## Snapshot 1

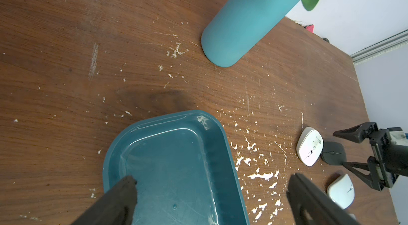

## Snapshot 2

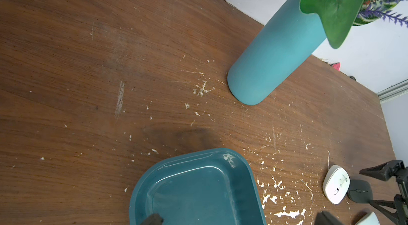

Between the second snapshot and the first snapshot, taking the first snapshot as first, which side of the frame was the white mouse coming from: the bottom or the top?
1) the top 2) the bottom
1
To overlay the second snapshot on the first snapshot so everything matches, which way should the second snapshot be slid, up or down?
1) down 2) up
2
